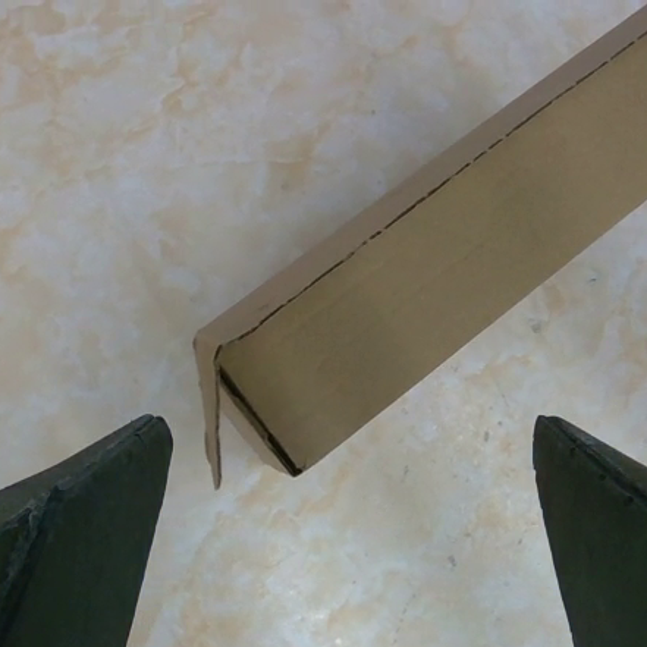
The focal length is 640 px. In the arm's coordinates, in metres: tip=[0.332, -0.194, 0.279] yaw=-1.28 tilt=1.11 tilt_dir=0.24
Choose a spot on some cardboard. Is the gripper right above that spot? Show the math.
Cardboard: at (363, 316)
Going straight down, the gripper lands at: (323, 459)
Error right in the picture ≈ 0.014 m
Error up in the picture ≈ 0.052 m
Picture right, in the arm's axes = (cos(yaw), sin(yaw)) = (cos(-1.28), sin(-1.28)) = (0.287, -0.958)
Picture up, in the arm's axes = (-sin(yaw), cos(yaw)) = (0.958, 0.287)
Move = error right * picture right + error up * picture up = 0.014 * (0.287, -0.958) + 0.052 * (0.958, 0.287) = (0.054, 0.002) m
New position = tip + move = (0.332, -0.194) + (0.054, 0.002) = (0.386, -0.192) m
Length of the move = sqrt(0.054^2 + 0.002^2) = 0.054 m
Lined up (within 0.02 m)? 0.054 >= 0.02, so no
